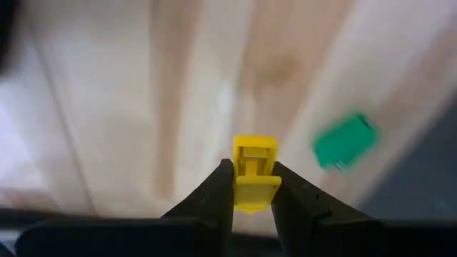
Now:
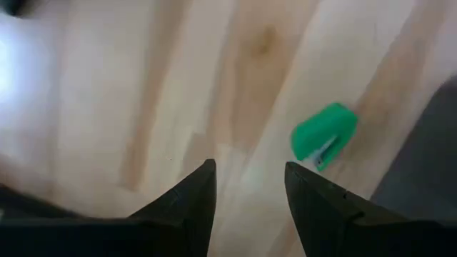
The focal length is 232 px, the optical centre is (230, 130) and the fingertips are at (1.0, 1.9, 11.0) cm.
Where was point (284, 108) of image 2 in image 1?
[305, 121]
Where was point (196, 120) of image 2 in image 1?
[218, 140]
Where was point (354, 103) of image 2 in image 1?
[375, 110]
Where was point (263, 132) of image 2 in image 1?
[286, 142]
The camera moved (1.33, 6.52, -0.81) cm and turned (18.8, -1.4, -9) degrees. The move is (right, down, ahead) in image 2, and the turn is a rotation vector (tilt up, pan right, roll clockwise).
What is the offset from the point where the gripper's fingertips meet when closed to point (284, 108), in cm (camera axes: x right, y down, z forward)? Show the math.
Same point in image 1: (305, 121)
Lens distortion: small
Corrected for the turn = (305, 121) rotated by (-18.8, 1.4, 9) degrees = (310, 212)
Shift in y = 212 - 108 = 104 px
Pixels from centre = 212 - 130 = 82 px
Depth = (focal length × move down - pixels from centre × move ahead) / shift = (232 × 6.52 - 82 × (-0.81)) / 104 = (1512.64 - (-66.42)) / 104 = 1579.06 / 104 = 15.2 cm
Right of the camera = (x - centre x) × depth / focal length = (284 - 230) × 15.2 / 232 = 3.5 cm
Down from the camera = (y - centre y) × depth / focal length = (108 - 130) × 15.2 / 232 = -1.4 cm
From the fingertips = (right, down, depth) - fingertips = (3.5, -1.4, 15.2) - (1.0, 1.9, 11.0) = (2.5, -3.3, 4.2) cm
Would the fingertips close on that exact spot? no
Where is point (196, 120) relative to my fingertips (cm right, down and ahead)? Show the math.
Same point in image 1: (218, 140)
Lens distortion: small
Corrected for the turn = (218, 140) rotated by (-18.8, 1.4, 9) degrees = (215, 218)
Shift in y = 218 - 120 = 98 px
Pixels from centre = 218 - 130 = 88 px
Depth = (focal length × move down - pixels from centre × move ahead) / shift = (232 × 6.52 - 88 × (-0.81)) / 98 = (1512.64 - (-71.28)) / 98 = 1583.92 / 98 = 16.2 cm
Right of the camera = (x - centre x) × depth / focal length = (196 - 230) × 16.2 / 232 = -2.4 cm
Down from the camera = (y - centre y) × depth / focal length = (120 - 130) × 16.2 / 232 = -0.7 cm
From the fingertips = (right, down, depth) - fingertips = (-2.4, -0.7, 16.2) - (1.0, 1.9, 11.0) = (-3.4, -2.6, 5.2) cm
Would the fingertips close on that exact spot? no
